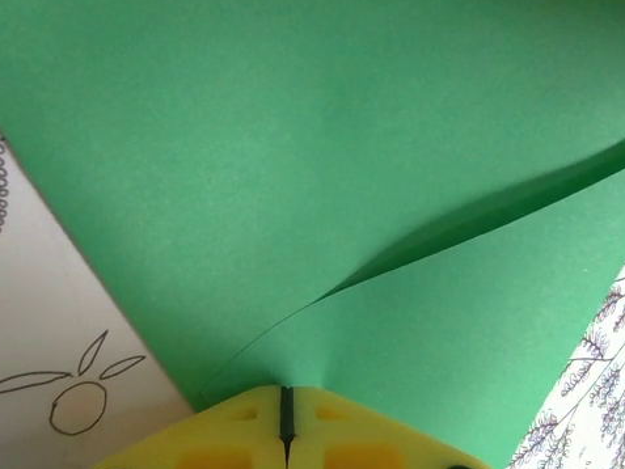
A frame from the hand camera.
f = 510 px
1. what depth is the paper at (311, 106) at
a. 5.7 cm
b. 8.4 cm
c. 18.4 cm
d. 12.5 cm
b
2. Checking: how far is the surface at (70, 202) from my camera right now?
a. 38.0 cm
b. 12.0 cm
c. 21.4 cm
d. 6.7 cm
d
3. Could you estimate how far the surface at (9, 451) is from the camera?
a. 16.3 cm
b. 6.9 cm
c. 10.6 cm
b
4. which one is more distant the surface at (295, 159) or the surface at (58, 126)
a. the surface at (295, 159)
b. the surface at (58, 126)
a
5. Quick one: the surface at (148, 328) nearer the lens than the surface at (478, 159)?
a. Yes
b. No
a
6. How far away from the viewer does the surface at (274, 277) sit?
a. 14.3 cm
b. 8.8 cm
b
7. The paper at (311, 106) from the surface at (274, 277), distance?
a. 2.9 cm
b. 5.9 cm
a
